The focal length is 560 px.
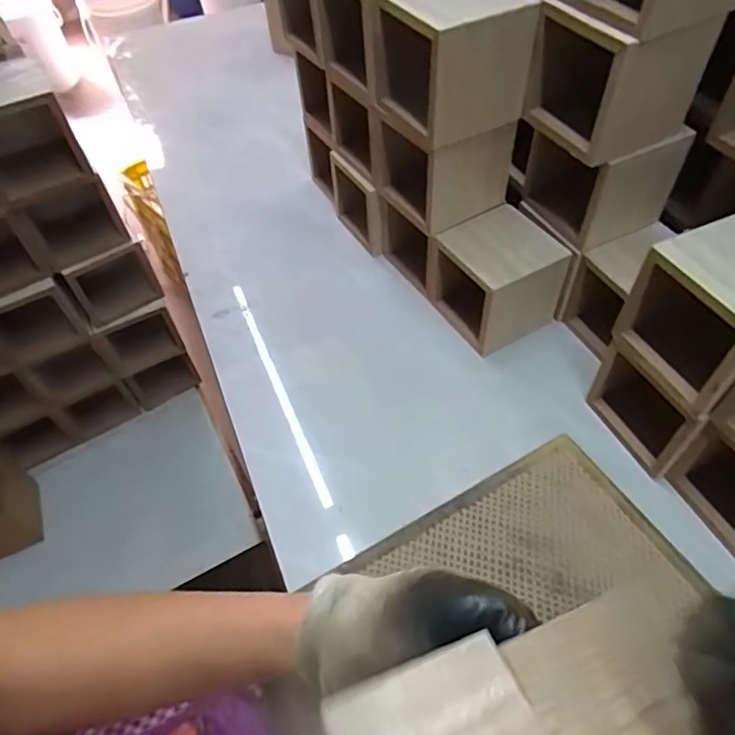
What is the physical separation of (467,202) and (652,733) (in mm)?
417

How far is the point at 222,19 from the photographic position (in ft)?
3.298

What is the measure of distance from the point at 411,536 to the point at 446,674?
0.165 m

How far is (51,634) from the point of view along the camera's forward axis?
0.326m

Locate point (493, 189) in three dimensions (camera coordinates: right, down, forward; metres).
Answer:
(0.118, -0.167, 0.524)

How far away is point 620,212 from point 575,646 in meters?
0.357

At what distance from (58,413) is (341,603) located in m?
0.594

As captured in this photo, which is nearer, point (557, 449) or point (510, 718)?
point (510, 718)

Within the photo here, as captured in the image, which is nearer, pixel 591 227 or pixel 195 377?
pixel 591 227

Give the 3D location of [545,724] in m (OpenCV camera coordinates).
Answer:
(0.079, 0.158, 0.247)

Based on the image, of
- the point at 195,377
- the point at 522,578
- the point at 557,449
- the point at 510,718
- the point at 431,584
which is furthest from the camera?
the point at 195,377

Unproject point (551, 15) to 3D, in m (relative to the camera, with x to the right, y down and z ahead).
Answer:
(0.133, -0.254, 0.403)

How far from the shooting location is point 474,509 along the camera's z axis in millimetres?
435

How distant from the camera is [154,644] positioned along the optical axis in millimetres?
324

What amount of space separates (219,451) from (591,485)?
19.51 inches

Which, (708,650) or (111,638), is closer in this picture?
(708,650)

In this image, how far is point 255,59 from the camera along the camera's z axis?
98.0 centimetres

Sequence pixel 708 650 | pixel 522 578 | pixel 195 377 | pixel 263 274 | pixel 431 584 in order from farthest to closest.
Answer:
pixel 195 377 > pixel 263 274 > pixel 522 578 > pixel 431 584 > pixel 708 650

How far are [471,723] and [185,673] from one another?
0.167m

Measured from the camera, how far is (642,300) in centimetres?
40.0

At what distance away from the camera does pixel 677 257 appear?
0.357 m

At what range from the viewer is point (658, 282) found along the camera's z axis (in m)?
0.380

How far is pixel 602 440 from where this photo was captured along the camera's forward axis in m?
0.496
